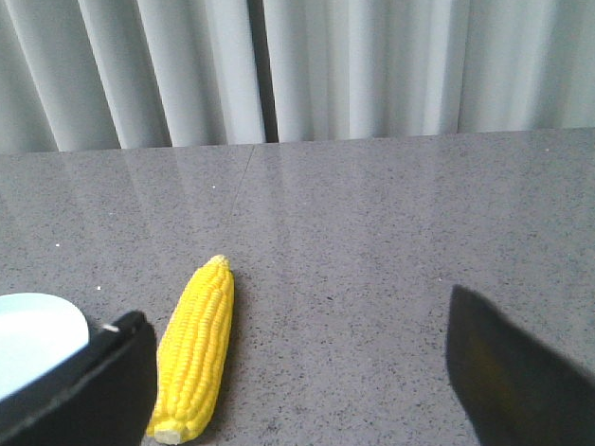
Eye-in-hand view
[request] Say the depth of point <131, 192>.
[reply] 63.7 cm
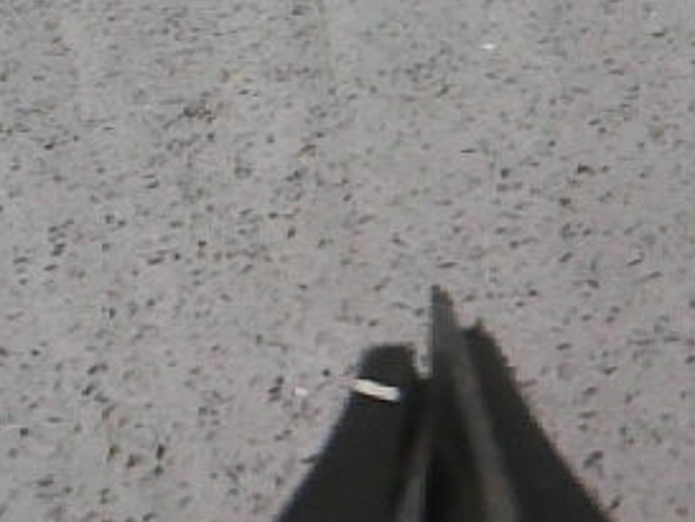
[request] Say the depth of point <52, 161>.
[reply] 26.3 cm
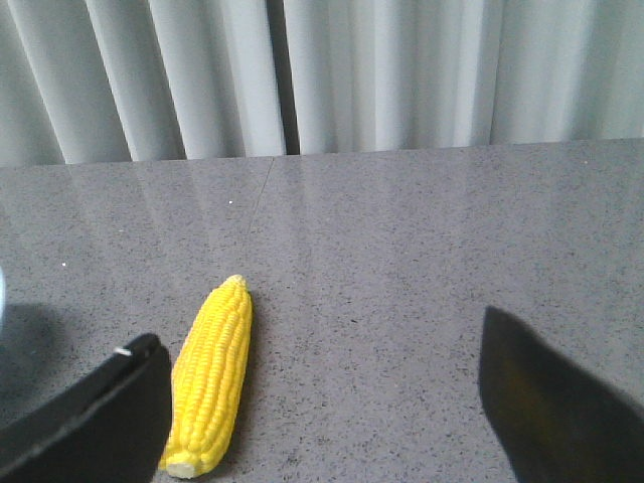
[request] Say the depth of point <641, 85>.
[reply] 66.0 cm
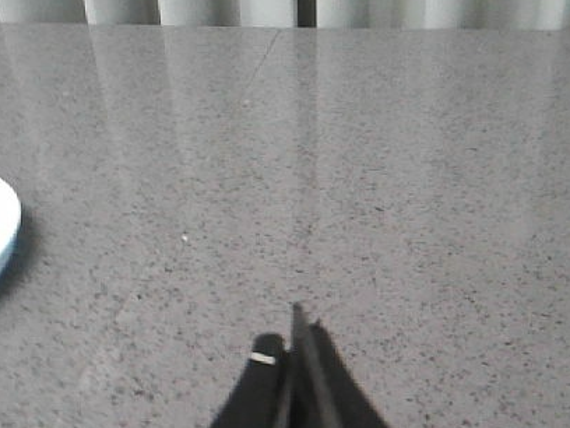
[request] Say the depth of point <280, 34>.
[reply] 71.9 cm
